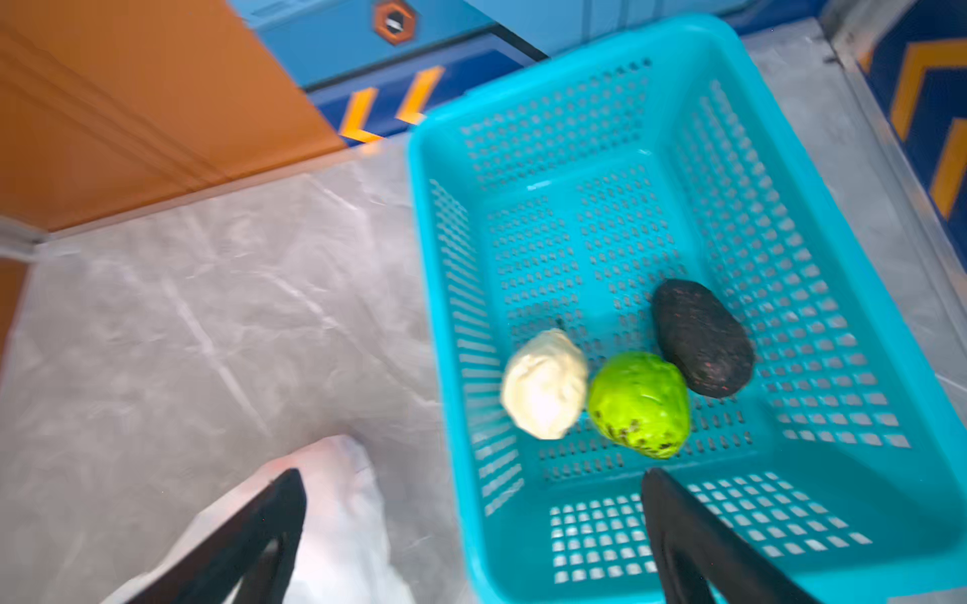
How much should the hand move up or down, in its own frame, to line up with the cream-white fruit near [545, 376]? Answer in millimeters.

down: 78 mm

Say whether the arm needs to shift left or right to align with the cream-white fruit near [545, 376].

right

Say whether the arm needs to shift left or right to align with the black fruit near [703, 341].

right

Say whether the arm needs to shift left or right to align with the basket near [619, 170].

right

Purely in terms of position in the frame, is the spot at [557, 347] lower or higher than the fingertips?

higher

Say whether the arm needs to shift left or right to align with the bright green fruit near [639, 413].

right

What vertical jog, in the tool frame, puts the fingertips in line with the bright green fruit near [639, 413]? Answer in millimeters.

down: 83 mm

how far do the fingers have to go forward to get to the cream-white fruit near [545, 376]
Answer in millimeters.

143 mm

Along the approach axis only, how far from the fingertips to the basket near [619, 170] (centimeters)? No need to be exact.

31 cm

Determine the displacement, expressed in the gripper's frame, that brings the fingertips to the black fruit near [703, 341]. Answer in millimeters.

right: 166 mm, down: 50 mm and forward: 148 mm

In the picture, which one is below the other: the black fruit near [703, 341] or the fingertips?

the fingertips

